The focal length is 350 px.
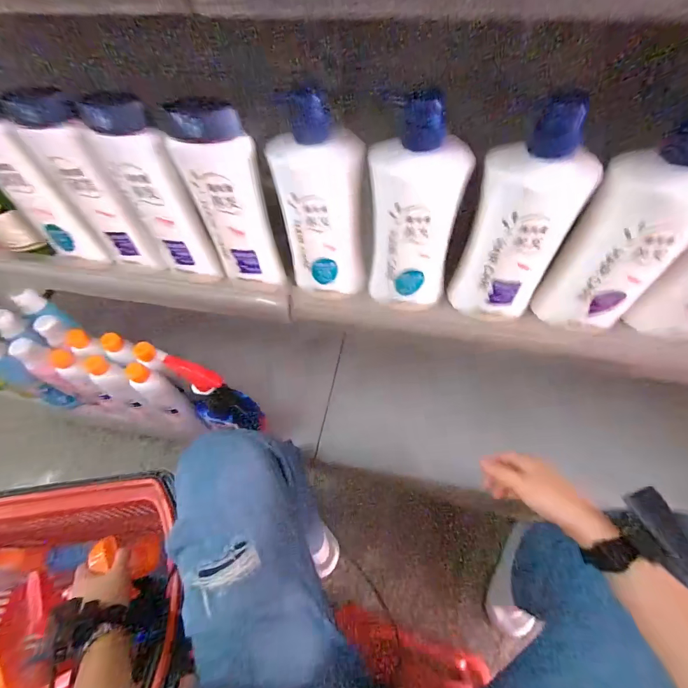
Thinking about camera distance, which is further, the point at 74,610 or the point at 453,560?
the point at 453,560

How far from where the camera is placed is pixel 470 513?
775 mm

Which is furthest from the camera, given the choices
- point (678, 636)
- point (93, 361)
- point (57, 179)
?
point (93, 361)

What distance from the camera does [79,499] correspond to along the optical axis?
0.799 meters

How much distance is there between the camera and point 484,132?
294 mm

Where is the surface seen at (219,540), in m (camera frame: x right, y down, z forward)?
(-0.133, 0.211, 0.381)

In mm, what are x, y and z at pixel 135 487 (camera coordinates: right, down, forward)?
(-532, 367, 906)

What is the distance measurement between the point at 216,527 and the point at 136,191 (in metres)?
0.368

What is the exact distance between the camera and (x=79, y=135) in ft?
1.122

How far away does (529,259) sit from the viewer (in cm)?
33.3

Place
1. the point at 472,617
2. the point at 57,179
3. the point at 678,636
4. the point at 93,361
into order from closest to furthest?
the point at 678,636 → the point at 57,179 → the point at 93,361 → the point at 472,617

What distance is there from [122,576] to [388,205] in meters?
0.578

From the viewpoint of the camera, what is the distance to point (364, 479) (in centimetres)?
82.9

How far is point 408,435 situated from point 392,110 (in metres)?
0.686

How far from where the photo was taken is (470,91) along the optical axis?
28.1 cm

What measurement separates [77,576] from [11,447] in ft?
3.335

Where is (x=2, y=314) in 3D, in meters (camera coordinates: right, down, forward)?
(-0.678, -0.058, 0.708)

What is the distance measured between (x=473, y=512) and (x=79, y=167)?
34.83 inches

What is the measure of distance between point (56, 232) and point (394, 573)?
33.89 inches

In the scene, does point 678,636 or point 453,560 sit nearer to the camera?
point 678,636

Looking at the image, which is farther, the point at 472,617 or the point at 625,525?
the point at 472,617

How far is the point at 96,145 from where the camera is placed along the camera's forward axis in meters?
0.346

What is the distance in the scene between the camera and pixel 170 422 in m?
0.725
